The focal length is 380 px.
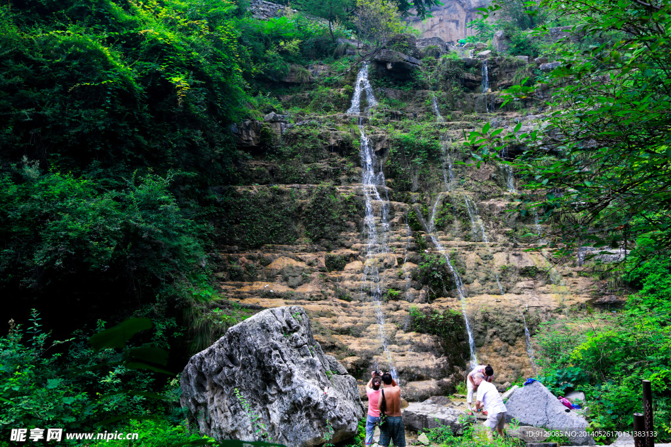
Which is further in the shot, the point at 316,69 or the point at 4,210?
the point at 316,69

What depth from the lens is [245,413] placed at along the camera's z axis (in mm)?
6012

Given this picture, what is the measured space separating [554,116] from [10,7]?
471 inches

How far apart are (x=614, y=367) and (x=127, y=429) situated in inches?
335

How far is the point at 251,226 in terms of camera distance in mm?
12625

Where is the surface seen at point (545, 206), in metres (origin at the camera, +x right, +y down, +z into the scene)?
(2.18, -0.18, 3.98)

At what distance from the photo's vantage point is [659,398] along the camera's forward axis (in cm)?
671

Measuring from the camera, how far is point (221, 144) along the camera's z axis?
499 inches

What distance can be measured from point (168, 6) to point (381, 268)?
1038 centimetres

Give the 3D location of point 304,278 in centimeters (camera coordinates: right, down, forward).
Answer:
(-93, 165, 1150)

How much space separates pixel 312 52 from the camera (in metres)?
21.2

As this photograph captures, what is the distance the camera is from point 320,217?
13.0 m

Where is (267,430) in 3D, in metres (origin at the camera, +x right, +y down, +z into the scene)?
(-1.04, 3.15, 5.82)

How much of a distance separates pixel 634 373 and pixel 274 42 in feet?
63.8

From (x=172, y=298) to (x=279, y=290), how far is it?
127 inches

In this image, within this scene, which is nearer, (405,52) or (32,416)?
(32,416)

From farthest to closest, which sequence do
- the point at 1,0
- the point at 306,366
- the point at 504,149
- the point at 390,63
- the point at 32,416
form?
the point at 390,63
the point at 504,149
the point at 1,0
the point at 306,366
the point at 32,416

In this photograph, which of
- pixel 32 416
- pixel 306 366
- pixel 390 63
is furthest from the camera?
pixel 390 63

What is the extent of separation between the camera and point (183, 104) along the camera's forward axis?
1075 centimetres

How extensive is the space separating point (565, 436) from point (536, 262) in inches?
251

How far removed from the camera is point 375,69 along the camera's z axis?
20.2 meters

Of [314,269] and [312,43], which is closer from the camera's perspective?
[314,269]

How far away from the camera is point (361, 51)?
853 inches
